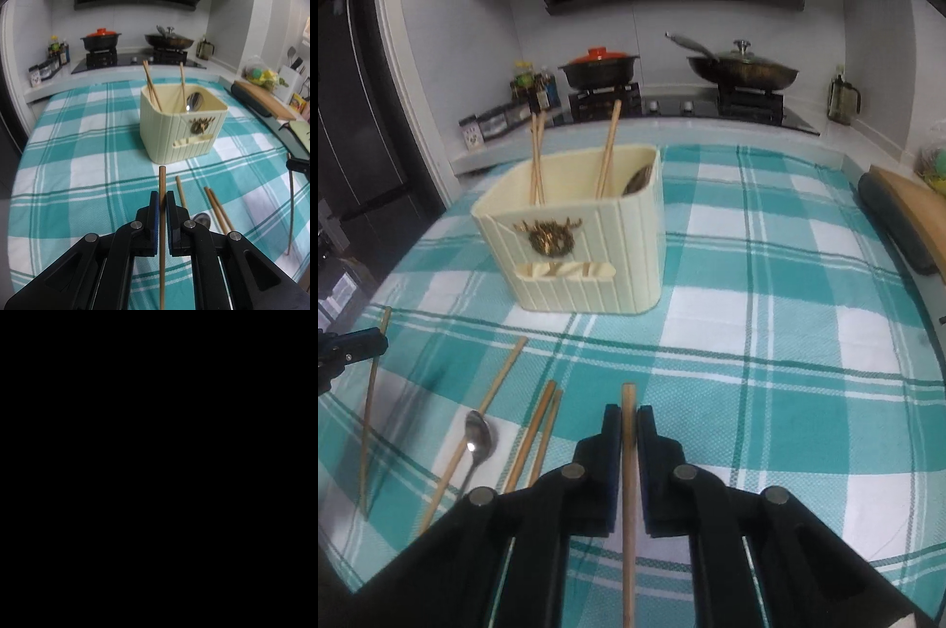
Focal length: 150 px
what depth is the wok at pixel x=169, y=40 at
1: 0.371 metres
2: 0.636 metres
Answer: 2
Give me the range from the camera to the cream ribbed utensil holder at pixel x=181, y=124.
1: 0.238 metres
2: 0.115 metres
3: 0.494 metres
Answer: 1
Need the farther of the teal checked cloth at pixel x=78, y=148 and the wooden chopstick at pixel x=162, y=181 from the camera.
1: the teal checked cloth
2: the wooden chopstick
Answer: 1
